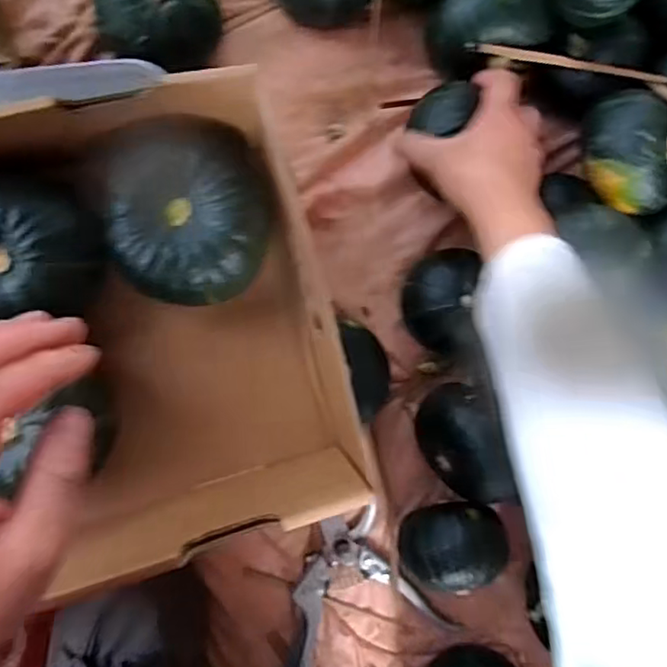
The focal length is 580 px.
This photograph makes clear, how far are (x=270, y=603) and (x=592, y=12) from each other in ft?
1.799

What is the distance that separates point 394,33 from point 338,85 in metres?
0.078

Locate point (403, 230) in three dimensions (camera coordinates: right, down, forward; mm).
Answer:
(61, -93, 522)

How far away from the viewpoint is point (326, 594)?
0.533 meters

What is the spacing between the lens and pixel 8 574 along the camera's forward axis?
0.207 meters

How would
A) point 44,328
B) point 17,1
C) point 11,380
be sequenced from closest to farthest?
point 11,380 → point 44,328 → point 17,1

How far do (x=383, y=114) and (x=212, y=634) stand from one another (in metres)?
0.468

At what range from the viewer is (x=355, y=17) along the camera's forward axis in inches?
18.89

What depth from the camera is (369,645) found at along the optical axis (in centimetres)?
54.4

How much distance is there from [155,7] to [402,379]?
356 millimetres

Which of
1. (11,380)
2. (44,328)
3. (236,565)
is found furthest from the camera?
(236,565)

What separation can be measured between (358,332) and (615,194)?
223 millimetres

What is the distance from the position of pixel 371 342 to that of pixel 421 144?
16.1 centimetres

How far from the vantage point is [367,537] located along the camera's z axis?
0.535 metres

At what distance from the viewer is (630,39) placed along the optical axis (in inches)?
18.80

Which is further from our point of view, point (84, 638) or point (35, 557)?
point (84, 638)

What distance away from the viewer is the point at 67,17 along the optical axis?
45.3cm

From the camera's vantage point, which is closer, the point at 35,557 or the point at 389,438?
the point at 35,557

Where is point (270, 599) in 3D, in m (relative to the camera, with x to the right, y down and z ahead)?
(-0.059, 0.238, 0.535)

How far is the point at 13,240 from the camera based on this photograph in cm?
30.4

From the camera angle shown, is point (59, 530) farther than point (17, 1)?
No

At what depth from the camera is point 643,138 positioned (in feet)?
1.433

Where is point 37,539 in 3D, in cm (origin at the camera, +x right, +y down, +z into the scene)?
(-11.0, 7.6, 21.4)
